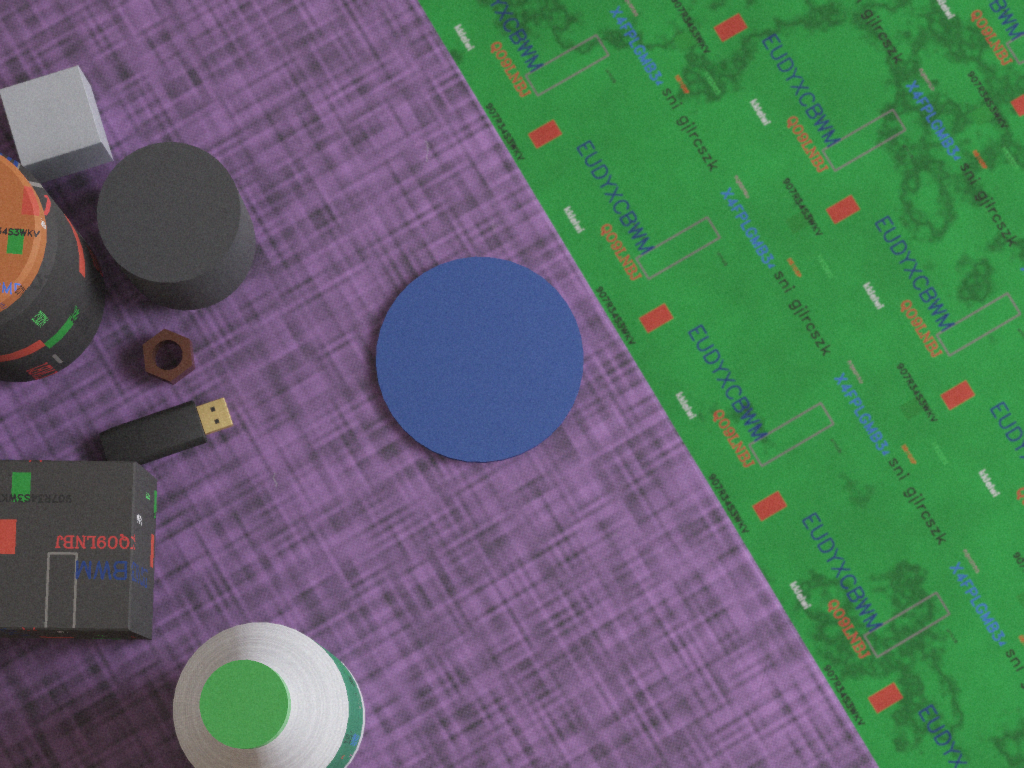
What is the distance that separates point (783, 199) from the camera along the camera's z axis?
2.001m

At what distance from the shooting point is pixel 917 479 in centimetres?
197.0

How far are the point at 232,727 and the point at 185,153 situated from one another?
0.259m

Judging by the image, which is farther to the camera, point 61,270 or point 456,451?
point 456,451

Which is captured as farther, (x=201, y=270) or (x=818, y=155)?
(x=818, y=155)

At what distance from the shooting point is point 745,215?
6.559 feet

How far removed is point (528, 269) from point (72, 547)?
22.2cm

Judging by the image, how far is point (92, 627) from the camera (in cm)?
104.5

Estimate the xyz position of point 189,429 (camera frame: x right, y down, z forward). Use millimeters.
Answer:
(-132, 19, 1113)

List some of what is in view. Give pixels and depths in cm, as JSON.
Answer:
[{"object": "coaster", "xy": [479, 359], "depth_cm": 112.1}, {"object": "plug", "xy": [165, 432], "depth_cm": 111.3}]

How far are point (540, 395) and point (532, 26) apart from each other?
3.087 ft

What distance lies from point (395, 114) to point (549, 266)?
3.59 inches

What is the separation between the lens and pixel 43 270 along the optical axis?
1.003 m

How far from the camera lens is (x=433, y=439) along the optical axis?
1.116m

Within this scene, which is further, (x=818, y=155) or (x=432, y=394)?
(x=818, y=155)

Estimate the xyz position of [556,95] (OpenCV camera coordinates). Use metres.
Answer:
(0.033, -0.213, 2.013)

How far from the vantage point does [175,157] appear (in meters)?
1.074

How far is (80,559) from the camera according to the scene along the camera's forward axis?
1.049 meters
